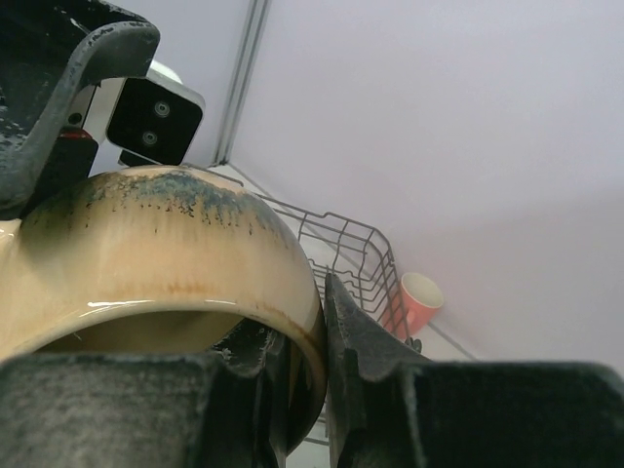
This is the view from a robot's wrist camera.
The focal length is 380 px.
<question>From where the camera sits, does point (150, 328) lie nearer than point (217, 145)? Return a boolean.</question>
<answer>true</answer>
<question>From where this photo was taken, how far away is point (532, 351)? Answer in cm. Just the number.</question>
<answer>67.4</answer>
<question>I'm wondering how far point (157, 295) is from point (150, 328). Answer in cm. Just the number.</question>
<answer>7.0</answer>
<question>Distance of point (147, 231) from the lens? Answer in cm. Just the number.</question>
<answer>8.8</answer>
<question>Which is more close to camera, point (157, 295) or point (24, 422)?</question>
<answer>point (24, 422)</answer>
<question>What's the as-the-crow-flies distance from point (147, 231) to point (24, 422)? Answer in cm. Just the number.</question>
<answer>6.1</answer>
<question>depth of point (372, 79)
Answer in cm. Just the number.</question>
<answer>71.4</answer>
